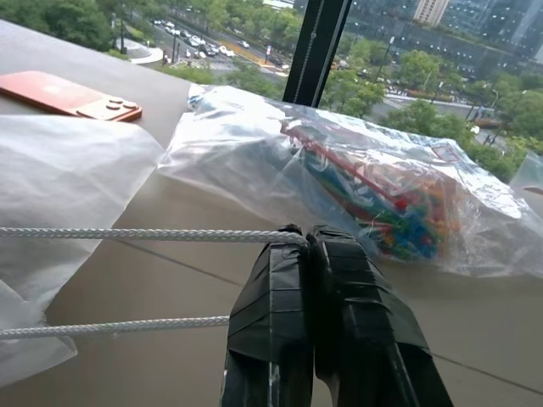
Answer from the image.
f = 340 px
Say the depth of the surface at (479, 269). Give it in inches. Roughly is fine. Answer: It's roughly 12 inches from the lens.
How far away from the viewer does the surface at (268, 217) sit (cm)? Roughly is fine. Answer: Close to 30 centimetres.
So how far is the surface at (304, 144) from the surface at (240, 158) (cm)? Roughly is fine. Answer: Straight line: 6 centimetres.
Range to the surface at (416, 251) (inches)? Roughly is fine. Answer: I'd say 12 inches.
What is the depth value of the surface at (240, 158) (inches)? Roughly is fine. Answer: Approximately 12 inches.
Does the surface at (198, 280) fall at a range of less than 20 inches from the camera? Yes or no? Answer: Yes
